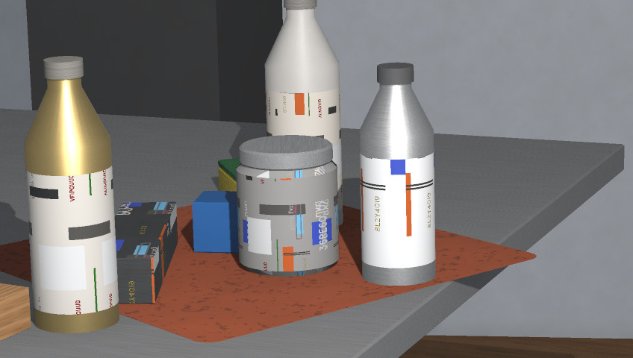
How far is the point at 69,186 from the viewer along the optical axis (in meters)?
1.573

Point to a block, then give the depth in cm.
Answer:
(216, 222), 181.5 cm

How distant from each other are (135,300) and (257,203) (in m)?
0.136

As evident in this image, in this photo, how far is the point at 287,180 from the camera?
1.716 meters

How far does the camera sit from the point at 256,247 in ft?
5.702

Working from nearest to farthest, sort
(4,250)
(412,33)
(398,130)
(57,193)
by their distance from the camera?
(57,193) → (398,130) → (4,250) → (412,33)

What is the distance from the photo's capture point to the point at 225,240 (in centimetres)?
181.7

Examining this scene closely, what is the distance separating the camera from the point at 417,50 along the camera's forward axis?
405.4cm

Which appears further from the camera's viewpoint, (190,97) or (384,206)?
(190,97)

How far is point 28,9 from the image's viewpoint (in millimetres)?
3110

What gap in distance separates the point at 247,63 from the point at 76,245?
1.537 m

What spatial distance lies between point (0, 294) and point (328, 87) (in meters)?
0.412

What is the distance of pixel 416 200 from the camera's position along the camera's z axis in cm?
169.2

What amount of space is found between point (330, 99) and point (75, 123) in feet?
1.174

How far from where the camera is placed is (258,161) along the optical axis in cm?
172.3

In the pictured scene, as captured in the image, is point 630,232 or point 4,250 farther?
point 630,232

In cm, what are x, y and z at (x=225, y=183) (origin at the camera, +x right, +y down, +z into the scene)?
(-8.8, 0.4, 202.0)

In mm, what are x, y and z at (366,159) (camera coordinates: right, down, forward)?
(41, -16, 1693)
